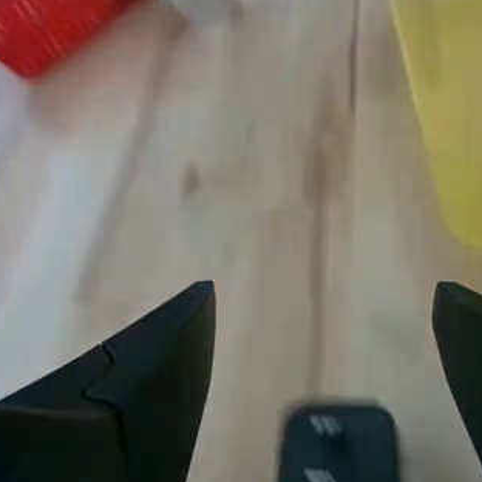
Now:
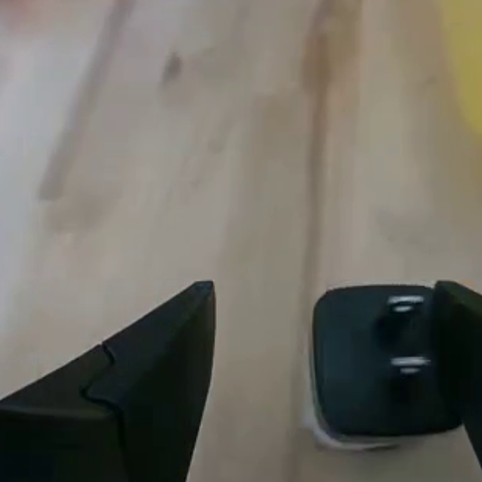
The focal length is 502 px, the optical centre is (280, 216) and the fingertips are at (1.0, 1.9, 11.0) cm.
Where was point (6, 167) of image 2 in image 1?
[45, 272]
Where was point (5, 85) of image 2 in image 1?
[44, 197]
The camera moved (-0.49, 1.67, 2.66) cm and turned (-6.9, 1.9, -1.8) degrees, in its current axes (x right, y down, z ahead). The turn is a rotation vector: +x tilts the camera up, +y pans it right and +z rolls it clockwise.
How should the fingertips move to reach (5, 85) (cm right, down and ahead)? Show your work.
Match in image 1: (44, 197)
Lens distortion: small
Corrected for the turn = (44, 197) rotated by (6.9, -1.9, 1.8) degrees = (22, 127)
Disparity in y = 127 − 85 = 42 px
Pixels from centre = 127 − 216 = -89 px
Depth = (focal length × move down − pixels from centre × move ahead) ÷ disparity = (502 × 1.67 − (-89) × 2.66) ÷ 42 = (838.34 − (-236.74)) ÷ 42 = 1075.08 ÷ 42 = 25.6 cm
Right of the camera ≈ -14.2 cm
Down from the camera ≈ -6.8 cm
From the fingertips = (right, down, depth) − fingertips = (-14.2, -6.8, 25.6) − (1.0, 1.9, 11.0) = (-15.2, -8.7, 14.6) cm
Between the fingers? no
